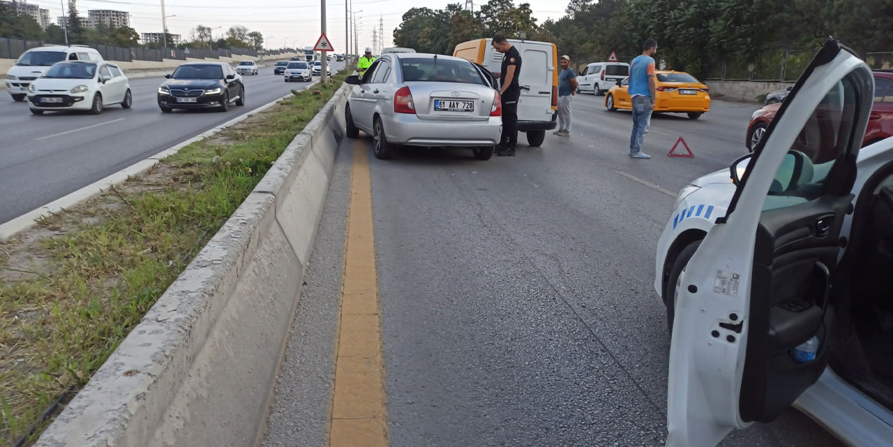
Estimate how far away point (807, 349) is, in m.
2.622
